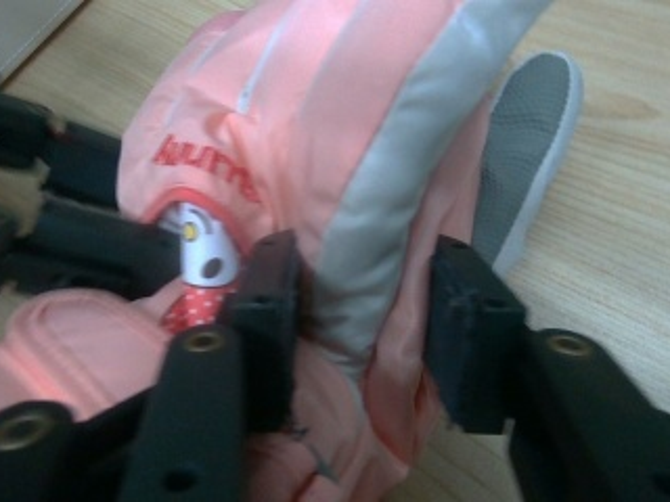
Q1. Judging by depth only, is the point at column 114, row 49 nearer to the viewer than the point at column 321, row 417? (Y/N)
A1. N.

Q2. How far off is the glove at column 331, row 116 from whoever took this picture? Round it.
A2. 3 inches.

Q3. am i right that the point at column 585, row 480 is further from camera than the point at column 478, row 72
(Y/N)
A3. N.

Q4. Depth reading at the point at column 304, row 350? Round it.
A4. 3 inches.

